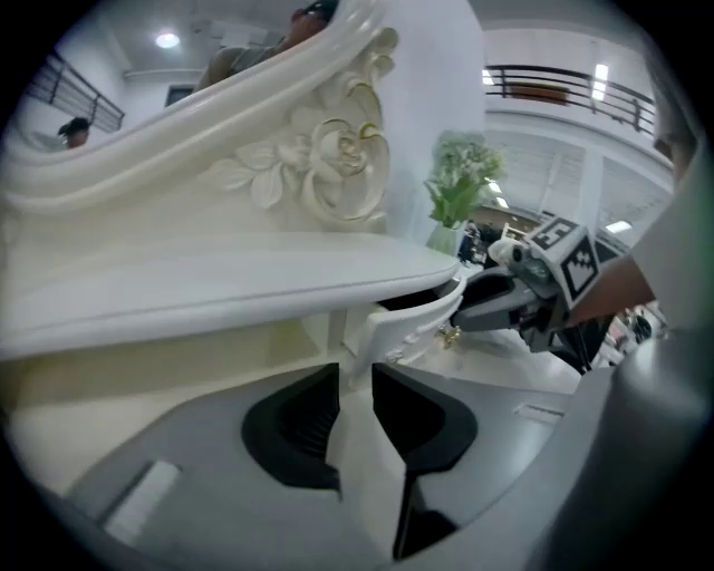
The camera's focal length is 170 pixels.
the vanity shelf seen at (280, 280) range from camera (mm): 78
nearest to cam (the spot at (369, 202)|the spot at (211, 234)): spot at (211, 234)
the spot at (257, 335)–the vanity shelf seen at (280, 280) distance (mm): 109
the spot at (436, 320) camera distance (mm): 124
the spot at (257, 335) camera range (mm): 150
farther from lens, the spot at (386, 351) or the spot at (408, 133): spot at (408, 133)
